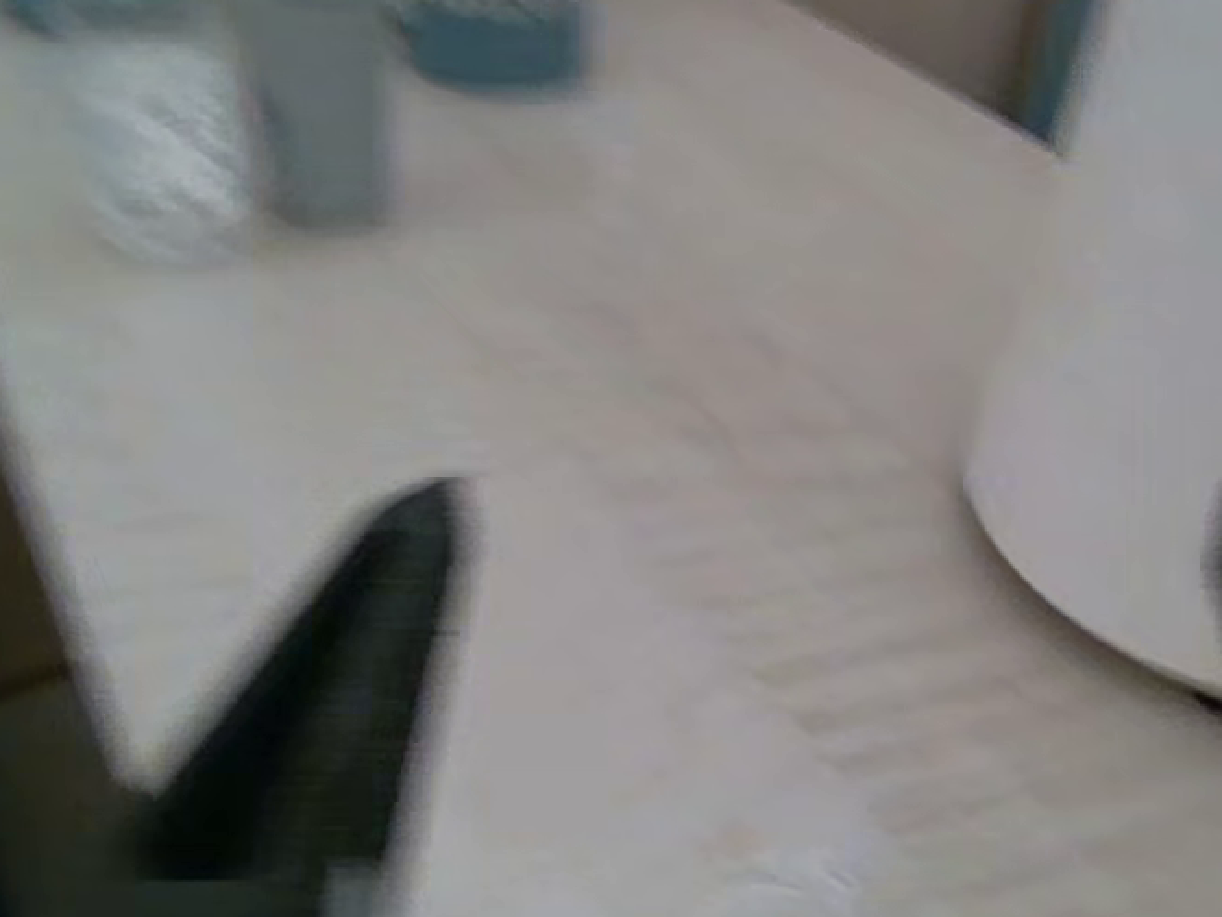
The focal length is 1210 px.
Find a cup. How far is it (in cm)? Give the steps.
Location: (304, 2)
Edge pixels: (251, 91), (386, 80)
Apparent size = sqrt((386 - 251)^2 + (91 - 80)^2) = 135 px
Physical size ≈ 6.6 cm
Depth = focal length * physical size / apparent size = 1210 * 6.6 / 135 = 59.2 cm
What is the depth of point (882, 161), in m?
0.833
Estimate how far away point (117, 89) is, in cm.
55.8
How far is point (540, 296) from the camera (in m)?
0.642
